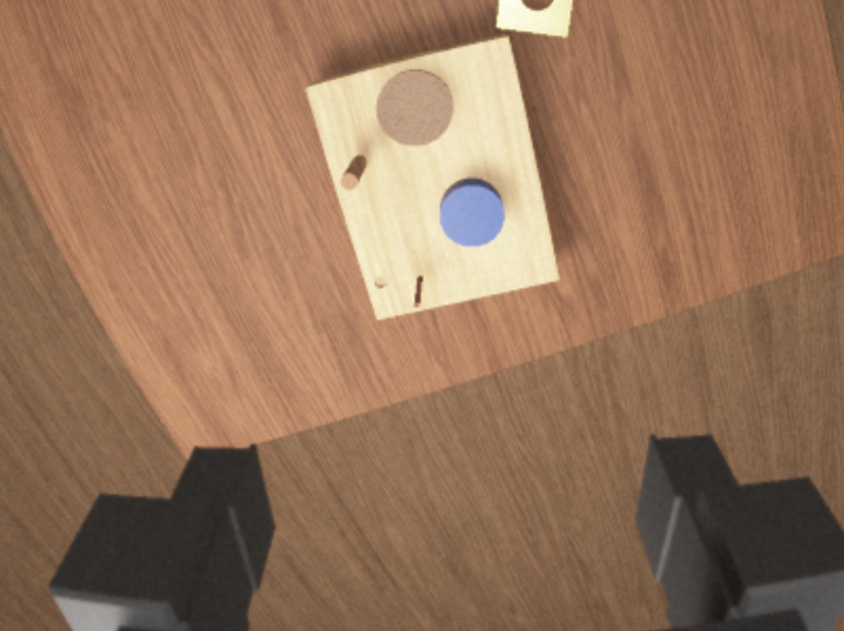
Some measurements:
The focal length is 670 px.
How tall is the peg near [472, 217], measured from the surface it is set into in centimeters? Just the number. 2.1
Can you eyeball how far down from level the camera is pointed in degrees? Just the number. 63
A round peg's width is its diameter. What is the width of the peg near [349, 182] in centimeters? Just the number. 1.2
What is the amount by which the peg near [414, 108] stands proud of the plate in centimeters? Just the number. 0.8
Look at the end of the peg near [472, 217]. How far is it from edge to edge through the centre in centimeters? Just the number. 4.7
